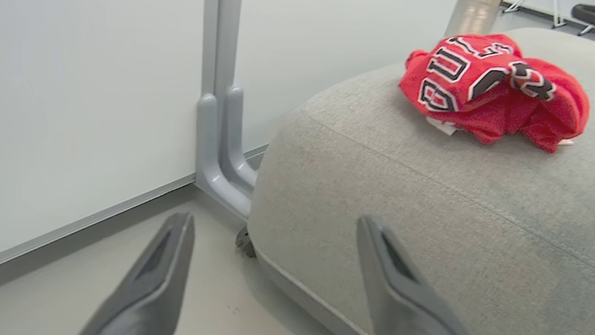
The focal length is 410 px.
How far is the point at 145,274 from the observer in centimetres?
9.0

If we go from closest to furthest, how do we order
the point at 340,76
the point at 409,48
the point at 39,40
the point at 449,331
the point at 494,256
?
1. the point at 449,331
2. the point at 494,256
3. the point at 39,40
4. the point at 340,76
5. the point at 409,48

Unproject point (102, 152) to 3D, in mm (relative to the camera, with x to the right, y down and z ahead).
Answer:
(-317, -27, 652)

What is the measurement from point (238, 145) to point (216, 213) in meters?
0.154

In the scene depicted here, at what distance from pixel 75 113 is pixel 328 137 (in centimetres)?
37.5

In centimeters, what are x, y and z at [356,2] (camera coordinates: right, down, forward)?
(13.2, -36.6, 98.5)

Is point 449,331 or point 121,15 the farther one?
point 121,15

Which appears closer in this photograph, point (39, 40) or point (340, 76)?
point (39, 40)

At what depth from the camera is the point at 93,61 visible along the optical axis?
0.584 meters

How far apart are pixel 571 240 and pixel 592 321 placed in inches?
2.89

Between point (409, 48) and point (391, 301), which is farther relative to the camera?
point (409, 48)

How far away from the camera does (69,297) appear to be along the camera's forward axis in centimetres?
60.7

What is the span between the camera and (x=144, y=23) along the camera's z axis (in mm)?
624

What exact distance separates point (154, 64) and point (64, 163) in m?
0.212

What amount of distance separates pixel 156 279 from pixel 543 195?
42.7 cm

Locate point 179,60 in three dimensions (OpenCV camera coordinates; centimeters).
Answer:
(-19.6, -17.7, 69.9)

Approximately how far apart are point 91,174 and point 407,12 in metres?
0.911

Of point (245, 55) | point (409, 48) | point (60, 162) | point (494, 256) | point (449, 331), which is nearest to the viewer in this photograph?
point (449, 331)

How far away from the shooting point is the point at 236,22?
75.6cm

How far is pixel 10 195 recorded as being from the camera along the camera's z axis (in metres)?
0.557

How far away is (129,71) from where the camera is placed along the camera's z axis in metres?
0.635

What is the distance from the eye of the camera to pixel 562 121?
0.454 m

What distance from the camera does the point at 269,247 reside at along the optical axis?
586 mm
